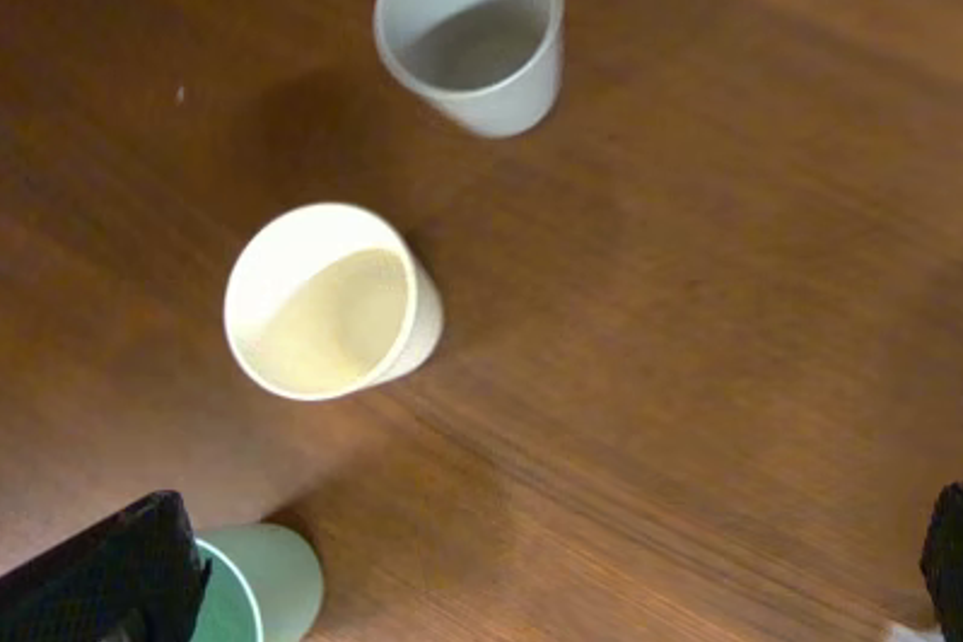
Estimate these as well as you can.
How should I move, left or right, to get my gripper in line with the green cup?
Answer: Left
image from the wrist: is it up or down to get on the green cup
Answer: Down
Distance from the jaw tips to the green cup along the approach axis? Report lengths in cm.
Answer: 13.7 centimetres
